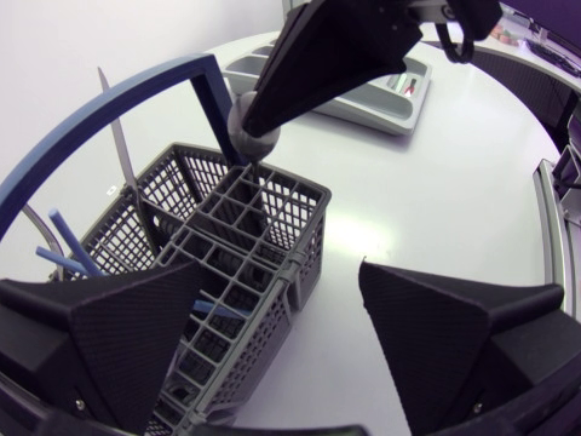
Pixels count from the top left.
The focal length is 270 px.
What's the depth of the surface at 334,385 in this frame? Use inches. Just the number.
8.0
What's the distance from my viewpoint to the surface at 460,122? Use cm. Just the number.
39.6
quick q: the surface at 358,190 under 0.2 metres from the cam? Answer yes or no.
No.
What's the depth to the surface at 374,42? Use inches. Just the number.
3.6
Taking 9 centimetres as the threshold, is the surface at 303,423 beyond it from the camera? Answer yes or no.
Yes.
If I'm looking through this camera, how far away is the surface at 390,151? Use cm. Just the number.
36.1
